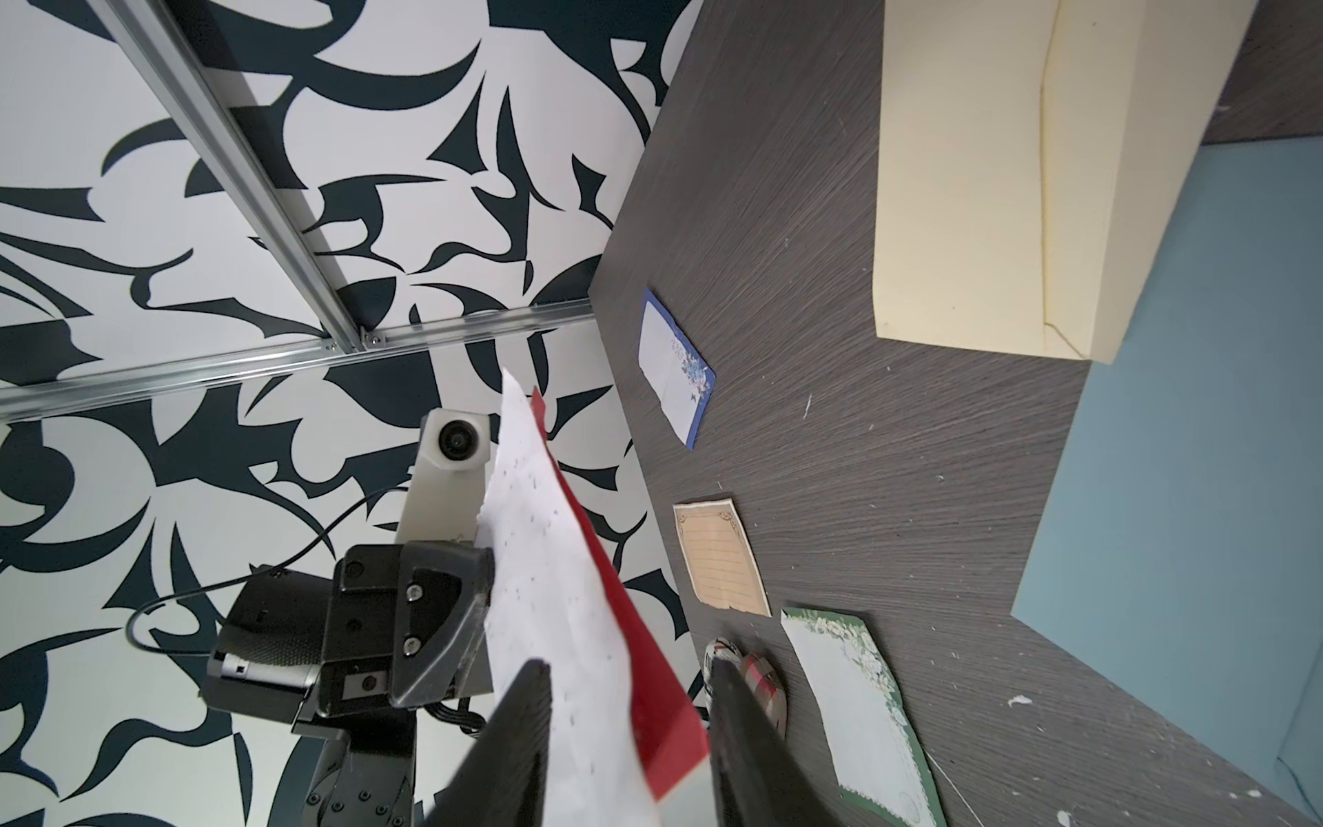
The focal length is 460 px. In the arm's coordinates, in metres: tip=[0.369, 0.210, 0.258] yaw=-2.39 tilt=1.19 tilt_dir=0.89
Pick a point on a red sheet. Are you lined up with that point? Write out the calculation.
Red sheet: pixel (608, 608)
Where the gripper would land if it went straight down: (1248, 423)
Offset right in the image: about -0.020 m
Offset up in the image: about -0.003 m
Image right, in the arm's axes = (cos(yaw), sin(yaw)) = (cos(-2.39), sin(-2.39)) = (-0.731, -0.683)
Image up, in the arm's axes = (-sin(yaw), cos(yaw)) = (0.683, -0.731)
Move = offset right * image right + offset up * image up = -0.020 * (-0.731, -0.683) + (-0.003) * (0.683, -0.731) = (0.013, 0.016) m
Goal = tip + move = (0.369, 0.210) + (0.013, 0.016) = (0.382, 0.226) m
Distance to move = sqrt(0.013^2 + 0.016^2) = 0.021 m
Lined up (within 0.02 m)? 0.021 >= 0.02, so no
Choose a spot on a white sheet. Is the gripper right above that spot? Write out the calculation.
White sheet: pixel (550, 573)
Where the gripper would land if it went straight down: (1248, 423)
Offset right in the image: about -0.045 m
Offset up in the image: about -0.016 m
Image right, in the arm's axes = (cos(yaw), sin(yaw)) = (cos(-2.39), sin(-2.39)) = (-0.731, -0.683)
Image up, in the arm's axes = (-sin(yaw), cos(yaw)) = (0.683, -0.731)
Move = offset right * image right + offset up * image up = -0.045 * (-0.731, -0.683) + (-0.016) * (0.683, -0.731) = (0.022, 0.042) m
Goal = tip + move = (0.369, 0.210) + (0.022, 0.042) = (0.391, 0.252) m
Distance to move = sqrt(0.022^2 + 0.042^2) = 0.047 m
Lined up (within 0.02 m)? 0.047 >= 0.02, so no
